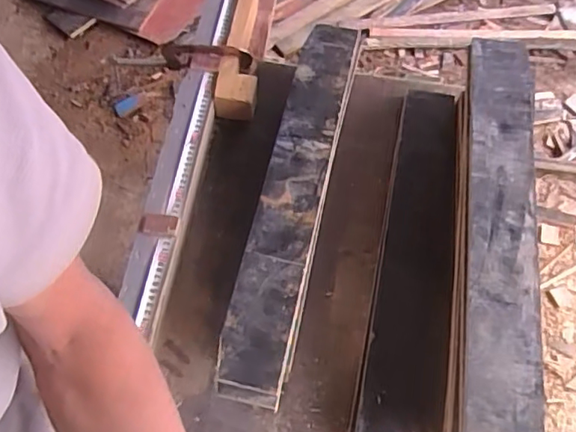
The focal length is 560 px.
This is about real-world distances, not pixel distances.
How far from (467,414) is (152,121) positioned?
137.7cm

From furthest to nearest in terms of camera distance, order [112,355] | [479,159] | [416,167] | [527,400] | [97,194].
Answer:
[416,167]
[479,159]
[527,400]
[112,355]
[97,194]

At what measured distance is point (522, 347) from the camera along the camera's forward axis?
0.62 m

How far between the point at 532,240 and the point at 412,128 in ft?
1.06

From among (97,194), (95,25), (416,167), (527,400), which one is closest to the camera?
(97,194)

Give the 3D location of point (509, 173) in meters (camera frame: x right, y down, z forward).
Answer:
(0.286, -0.055, 0.729)

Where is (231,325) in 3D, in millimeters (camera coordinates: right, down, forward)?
(-68, 131, 674)

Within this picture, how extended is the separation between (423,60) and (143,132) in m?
0.93

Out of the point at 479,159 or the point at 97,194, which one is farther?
the point at 479,159

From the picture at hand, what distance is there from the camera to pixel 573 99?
1795mm

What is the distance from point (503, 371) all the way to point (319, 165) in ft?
1.15

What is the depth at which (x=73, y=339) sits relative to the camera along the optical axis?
0.39m

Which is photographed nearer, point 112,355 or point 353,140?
point 112,355

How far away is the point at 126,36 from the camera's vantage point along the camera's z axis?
5.895 ft

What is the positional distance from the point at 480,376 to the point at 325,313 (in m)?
0.25

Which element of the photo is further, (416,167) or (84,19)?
(84,19)

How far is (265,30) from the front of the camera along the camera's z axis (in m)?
1.04

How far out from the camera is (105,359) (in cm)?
38.6

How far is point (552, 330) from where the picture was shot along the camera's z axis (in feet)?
2.83

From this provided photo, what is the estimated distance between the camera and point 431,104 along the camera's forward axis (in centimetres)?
95.2

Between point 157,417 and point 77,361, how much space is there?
67 millimetres

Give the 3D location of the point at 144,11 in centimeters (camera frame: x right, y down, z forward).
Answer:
(-46.1, -65.8, 180.9)

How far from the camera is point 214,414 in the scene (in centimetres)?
73.1
